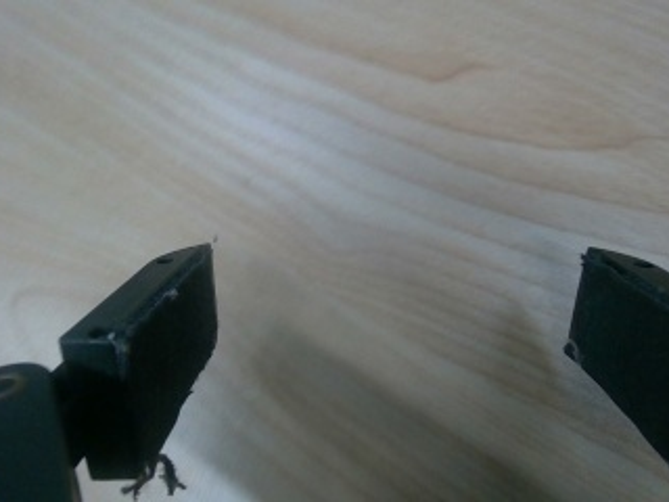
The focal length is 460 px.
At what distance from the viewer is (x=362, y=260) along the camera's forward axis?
12.2cm

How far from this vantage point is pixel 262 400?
0.366 ft

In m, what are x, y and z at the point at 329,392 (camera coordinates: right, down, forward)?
(-0.001, 0.034, 0.111)

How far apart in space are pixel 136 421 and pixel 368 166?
0.090 meters

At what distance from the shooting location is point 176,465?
0.355 ft

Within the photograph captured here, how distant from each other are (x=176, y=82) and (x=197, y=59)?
0.011 m

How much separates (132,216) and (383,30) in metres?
0.098

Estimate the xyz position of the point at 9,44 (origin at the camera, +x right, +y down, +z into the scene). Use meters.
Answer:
(-0.112, -0.071, 0.159)

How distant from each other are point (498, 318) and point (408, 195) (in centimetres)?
4.1

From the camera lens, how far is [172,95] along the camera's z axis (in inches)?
5.74

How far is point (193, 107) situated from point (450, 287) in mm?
96

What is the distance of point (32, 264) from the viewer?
129 millimetres

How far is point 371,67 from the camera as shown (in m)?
0.143

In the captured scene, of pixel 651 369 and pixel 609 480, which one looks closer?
pixel 651 369

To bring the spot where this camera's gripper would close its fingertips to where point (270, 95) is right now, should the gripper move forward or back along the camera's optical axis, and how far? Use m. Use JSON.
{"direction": "forward", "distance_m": 0.030}

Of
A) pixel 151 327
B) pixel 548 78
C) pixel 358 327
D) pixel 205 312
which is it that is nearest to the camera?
pixel 151 327

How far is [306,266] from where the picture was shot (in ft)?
0.401

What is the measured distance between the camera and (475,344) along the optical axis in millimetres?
112

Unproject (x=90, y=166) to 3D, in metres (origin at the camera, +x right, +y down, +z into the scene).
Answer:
(-0.074, -0.026, 0.139)

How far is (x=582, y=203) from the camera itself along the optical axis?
12.2 cm

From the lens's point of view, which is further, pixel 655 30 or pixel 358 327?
pixel 655 30

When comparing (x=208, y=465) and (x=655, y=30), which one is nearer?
(x=208, y=465)

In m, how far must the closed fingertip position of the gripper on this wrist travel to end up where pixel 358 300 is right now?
0.011

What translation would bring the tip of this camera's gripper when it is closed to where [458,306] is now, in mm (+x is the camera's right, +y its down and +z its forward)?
(20, 8, 3)

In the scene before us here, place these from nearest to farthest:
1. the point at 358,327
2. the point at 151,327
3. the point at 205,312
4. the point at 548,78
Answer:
the point at 151,327, the point at 205,312, the point at 358,327, the point at 548,78

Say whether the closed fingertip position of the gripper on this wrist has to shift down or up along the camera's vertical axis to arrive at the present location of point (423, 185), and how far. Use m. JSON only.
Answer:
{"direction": "up", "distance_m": 0.025}

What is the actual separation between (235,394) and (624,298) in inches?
3.42
